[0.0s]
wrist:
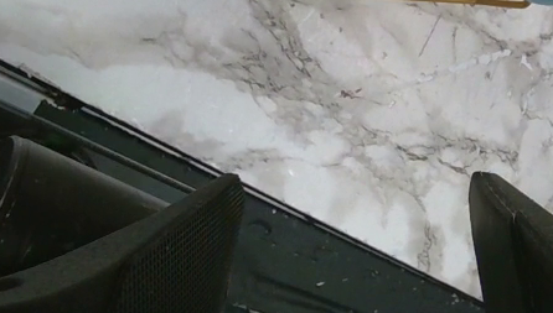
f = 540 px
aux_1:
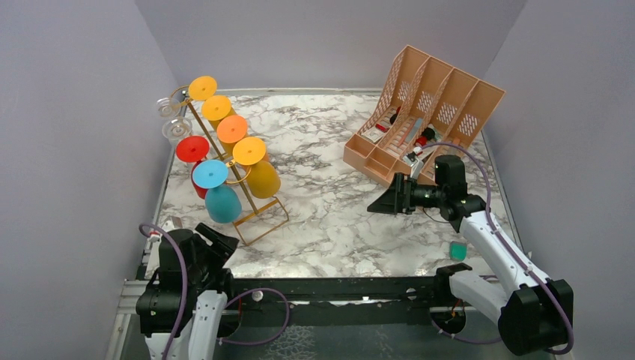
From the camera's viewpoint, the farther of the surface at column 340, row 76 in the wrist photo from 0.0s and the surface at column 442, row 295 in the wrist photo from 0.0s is the surface at column 442, row 295 in the wrist photo from 0.0s.
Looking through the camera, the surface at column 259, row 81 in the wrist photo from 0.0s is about 0.294 meters away.
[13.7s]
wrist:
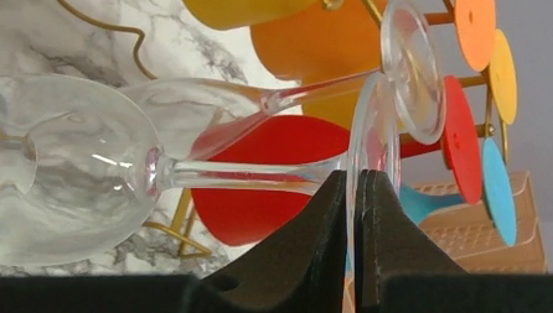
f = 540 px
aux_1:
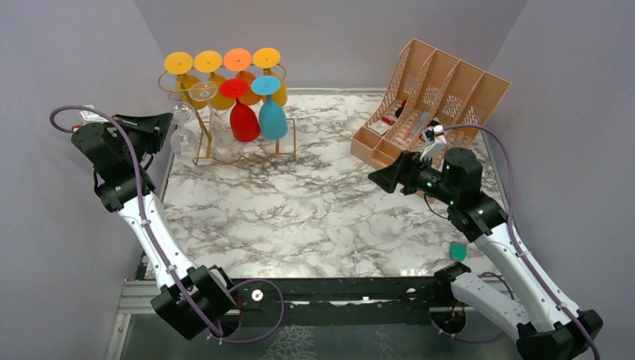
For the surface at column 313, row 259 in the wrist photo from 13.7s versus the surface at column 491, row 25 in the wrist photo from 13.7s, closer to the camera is the surface at column 313, row 259 in the wrist photo from 13.7s.
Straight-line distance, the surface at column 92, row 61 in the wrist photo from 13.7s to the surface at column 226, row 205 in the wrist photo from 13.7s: 0.247 meters.
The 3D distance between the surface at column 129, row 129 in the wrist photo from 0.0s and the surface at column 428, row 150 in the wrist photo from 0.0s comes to 0.194 meters.
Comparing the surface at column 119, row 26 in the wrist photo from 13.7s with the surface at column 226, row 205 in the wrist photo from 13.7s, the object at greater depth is the surface at column 119, row 26 in the wrist photo from 13.7s.
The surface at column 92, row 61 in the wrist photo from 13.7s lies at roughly 0.517 meters from the camera.
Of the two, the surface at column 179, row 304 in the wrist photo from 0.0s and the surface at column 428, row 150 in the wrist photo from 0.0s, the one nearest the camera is the surface at column 179, row 304 in the wrist photo from 0.0s.
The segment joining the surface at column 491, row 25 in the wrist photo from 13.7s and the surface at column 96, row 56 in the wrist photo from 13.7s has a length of 0.353 meters.
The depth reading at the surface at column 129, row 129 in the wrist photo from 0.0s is 0.275 meters.
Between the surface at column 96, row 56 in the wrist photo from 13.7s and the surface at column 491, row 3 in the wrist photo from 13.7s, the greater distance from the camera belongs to the surface at column 96, row 56 in the wrist photo from 13.7s.
